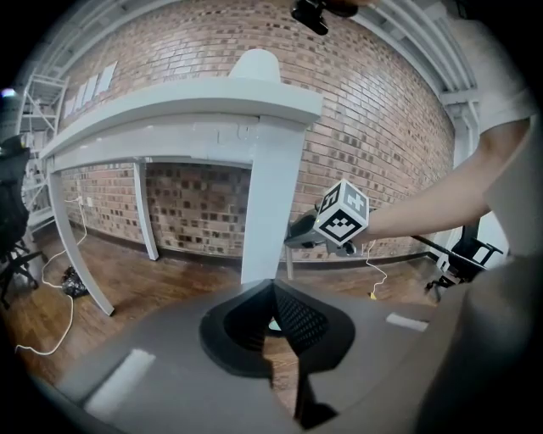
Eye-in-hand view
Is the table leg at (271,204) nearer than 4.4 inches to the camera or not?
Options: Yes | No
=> No
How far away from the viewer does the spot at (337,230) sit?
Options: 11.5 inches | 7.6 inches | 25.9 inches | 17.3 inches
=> 7.6 inches
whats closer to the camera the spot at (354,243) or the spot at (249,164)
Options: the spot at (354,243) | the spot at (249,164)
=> the spot at (249,164)
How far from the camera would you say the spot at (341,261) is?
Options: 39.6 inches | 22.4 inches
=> 39.6 inches
